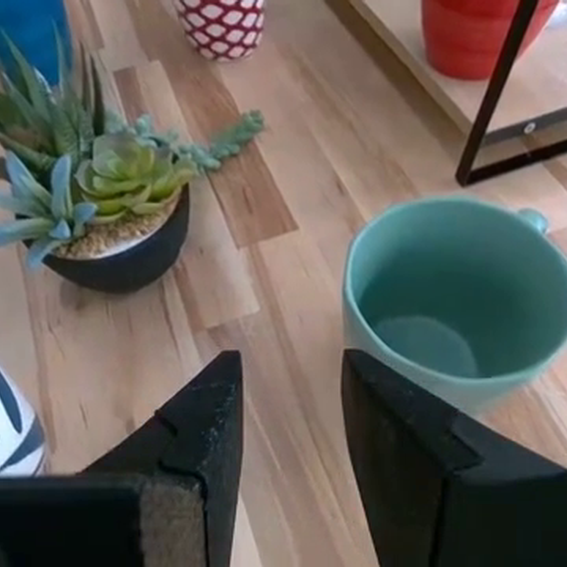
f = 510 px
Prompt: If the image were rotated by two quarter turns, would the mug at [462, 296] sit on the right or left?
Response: left

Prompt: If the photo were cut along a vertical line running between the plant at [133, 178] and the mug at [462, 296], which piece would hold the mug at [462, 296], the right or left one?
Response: right

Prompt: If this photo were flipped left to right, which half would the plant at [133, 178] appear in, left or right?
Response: right

